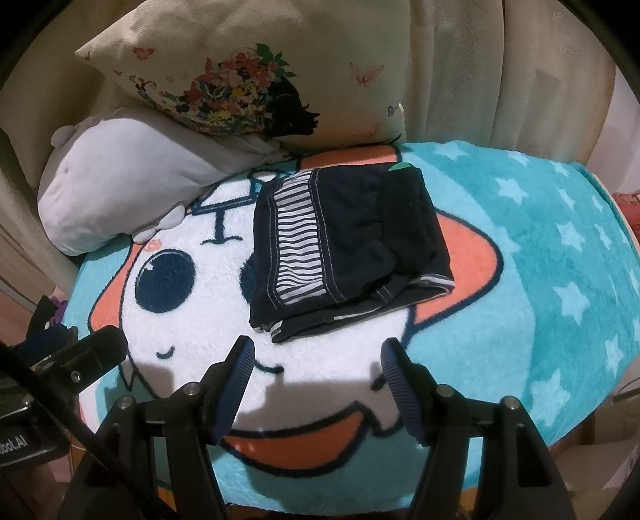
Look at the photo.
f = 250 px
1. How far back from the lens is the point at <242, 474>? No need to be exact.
That's 143 mm.
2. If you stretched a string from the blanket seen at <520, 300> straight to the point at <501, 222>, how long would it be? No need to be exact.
Just about 102 mm.
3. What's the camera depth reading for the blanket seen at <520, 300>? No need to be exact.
176 mm or so.
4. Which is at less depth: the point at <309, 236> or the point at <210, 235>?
Pretty sure it's the point at <309, 236>.
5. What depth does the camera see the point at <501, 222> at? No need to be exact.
Close to 224 mm.
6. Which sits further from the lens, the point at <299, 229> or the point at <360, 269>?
That's the point at <299, 229>.
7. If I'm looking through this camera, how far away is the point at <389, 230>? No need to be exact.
The depth is 179 mm.
